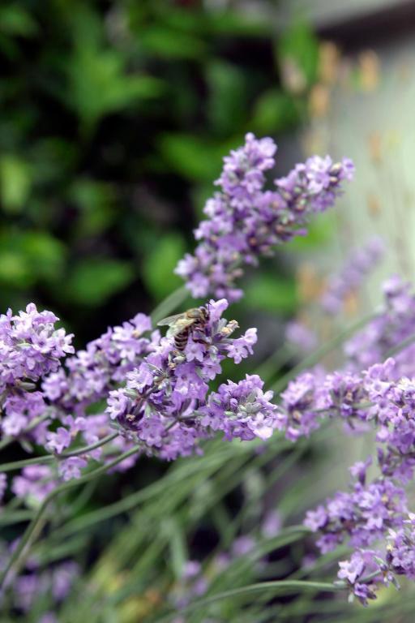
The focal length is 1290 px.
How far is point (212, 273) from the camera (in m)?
0.43
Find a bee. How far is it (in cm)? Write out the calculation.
Position in the image: (185, 324)
Edges: (168, 337), (207, 309)
Apparent size = sqrt((207 - 168)**2 + (337 - 309)**2) = 48 px
True size ~ 1.3 cm
Distance from the camera = focal length * true size / apparent size = 1290 * 1.3 / 48 = 34.9 cm
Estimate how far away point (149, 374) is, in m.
0.33
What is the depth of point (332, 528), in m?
0.38
